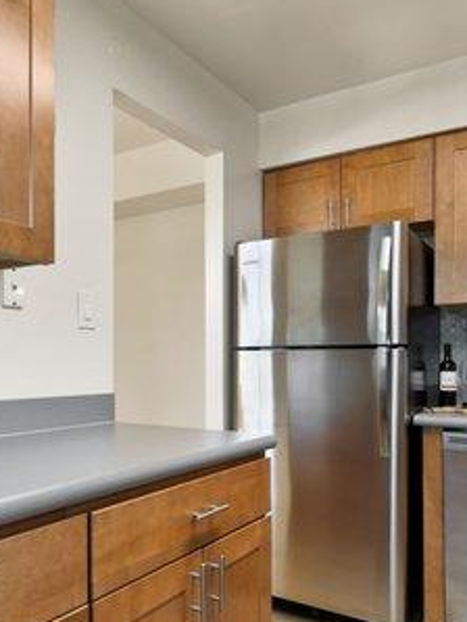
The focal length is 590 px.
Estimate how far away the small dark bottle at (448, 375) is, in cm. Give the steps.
Endpoints: (448, 343), (448, 407)
Actual span ~ 28.2 cm
Span in the image = 407 - 343 = 64 px
Depth = focal length * actual span / span in the image = 590 * 28.2 / 64 = 260.0 cm
